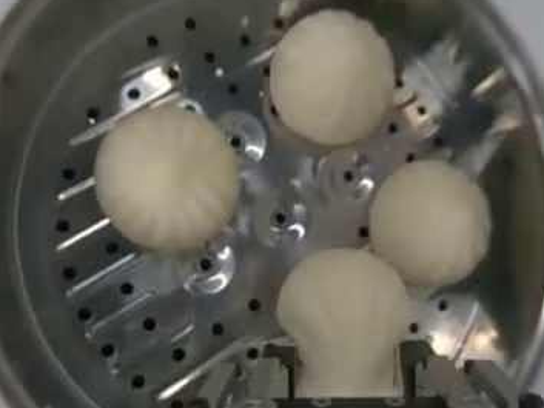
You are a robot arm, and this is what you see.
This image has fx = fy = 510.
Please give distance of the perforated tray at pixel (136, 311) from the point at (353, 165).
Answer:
about 0.151m
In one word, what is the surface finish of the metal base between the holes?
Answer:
Shiny
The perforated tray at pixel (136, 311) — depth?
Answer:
about 0.279m
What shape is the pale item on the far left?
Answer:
Round, like a ball
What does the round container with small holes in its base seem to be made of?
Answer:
It seems to be made of shiny metal, probably stainless steel.
